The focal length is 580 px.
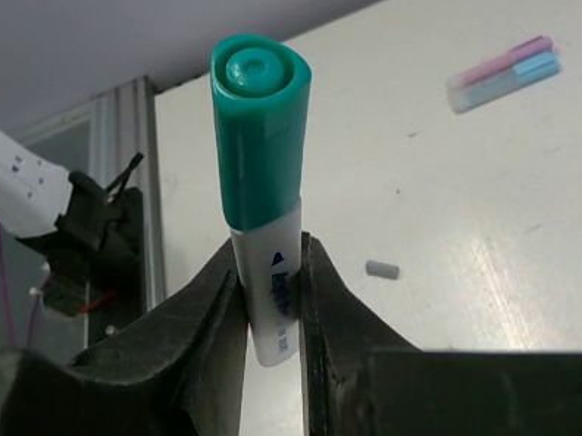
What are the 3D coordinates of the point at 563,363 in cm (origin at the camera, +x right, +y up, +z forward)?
(1.6, -0.9, 3.5)

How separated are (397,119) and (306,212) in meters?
0.15

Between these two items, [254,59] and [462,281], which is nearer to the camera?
[254,59]

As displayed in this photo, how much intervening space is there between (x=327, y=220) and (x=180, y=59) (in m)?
0.36

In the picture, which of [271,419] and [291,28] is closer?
[271,419]

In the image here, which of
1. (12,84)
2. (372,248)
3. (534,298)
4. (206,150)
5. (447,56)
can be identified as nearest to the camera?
(534,298)

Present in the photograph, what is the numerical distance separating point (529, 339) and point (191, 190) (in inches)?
16.19

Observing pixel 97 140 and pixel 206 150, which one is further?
pixel 97 140

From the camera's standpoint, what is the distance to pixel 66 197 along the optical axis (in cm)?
55.8

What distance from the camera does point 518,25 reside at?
64.8 cm

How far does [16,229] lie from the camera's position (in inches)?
21.14

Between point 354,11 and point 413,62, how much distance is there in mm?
174

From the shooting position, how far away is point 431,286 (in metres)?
0.55

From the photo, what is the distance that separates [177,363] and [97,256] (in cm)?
57.0

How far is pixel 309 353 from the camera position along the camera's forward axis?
0.08 meters

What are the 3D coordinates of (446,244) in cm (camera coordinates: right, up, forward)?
(15.0, -2.5, 56.0)

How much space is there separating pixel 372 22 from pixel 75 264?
464 mm

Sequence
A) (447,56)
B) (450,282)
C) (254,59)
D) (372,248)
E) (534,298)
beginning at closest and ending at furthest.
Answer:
1. (254,59)
2. (534,298)
3. (450,282)
4. (372,248)
5. (447,56)

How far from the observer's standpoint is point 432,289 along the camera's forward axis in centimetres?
54.4

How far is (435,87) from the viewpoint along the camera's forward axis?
64.9 cm

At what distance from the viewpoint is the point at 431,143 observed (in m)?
0.62

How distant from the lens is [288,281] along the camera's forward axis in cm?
11.9

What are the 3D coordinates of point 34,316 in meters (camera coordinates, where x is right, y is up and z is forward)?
(-0.304, -0.116, 0.691)
